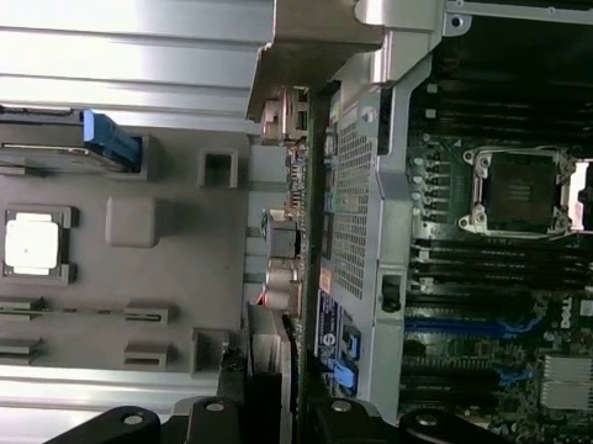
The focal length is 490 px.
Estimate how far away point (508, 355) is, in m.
0.41
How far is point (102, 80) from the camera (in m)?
0.41
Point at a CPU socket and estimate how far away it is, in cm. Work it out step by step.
Location: (520, 191)
Edge pixels: (473, 189), (566, 195)
Span in pixels = sqrt((566 - 473)^2 + (195 - 189)^2) = 93 px
Physical span ≈ 7.9 cm
Distance from the camera = focal length * physical span / span in pixels = 490 * 7.9 / 93 = 41.6 cm
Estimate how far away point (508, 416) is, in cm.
41.2
